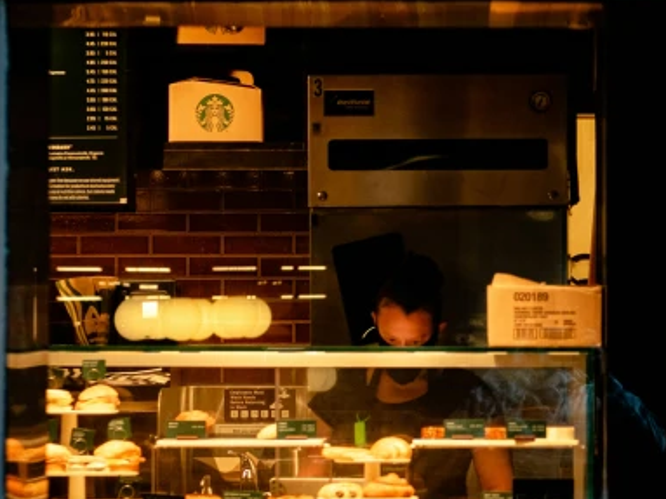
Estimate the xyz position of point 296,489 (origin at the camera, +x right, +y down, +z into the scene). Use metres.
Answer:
(-0.13, 0.87, 3.73)

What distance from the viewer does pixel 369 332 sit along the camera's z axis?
440cm

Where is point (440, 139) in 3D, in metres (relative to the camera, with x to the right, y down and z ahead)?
(0.42, -0.42, 3.95)

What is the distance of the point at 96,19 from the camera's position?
271cm

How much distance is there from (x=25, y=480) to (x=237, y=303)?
1464 mm

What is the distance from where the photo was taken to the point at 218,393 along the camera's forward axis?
4.16 metres

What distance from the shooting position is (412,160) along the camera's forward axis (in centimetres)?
396

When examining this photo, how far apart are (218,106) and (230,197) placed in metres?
1.66

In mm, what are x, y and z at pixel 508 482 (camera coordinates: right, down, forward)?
(569, 756, 3275)

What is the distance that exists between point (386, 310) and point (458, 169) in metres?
0.61

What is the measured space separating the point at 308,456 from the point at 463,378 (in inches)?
29.6

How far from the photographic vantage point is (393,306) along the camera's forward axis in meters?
3.99

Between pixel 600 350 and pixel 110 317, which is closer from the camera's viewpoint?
pixel 600 350

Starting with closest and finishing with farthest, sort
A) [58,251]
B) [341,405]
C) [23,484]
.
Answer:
1. [23,484]
2. [341,405]
3. [58,251]

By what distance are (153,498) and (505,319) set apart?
1.31m

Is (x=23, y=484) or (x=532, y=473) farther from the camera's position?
(x=532, y=473)

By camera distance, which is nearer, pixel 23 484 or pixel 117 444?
pixel 23 484

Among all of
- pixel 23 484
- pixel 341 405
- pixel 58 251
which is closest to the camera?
pixel 23 484

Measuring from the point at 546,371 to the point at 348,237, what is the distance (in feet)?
5.07

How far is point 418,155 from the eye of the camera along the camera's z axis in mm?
3963

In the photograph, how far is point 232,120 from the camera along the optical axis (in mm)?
4378

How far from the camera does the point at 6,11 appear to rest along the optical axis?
2545 millimetres

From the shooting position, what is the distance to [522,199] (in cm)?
392
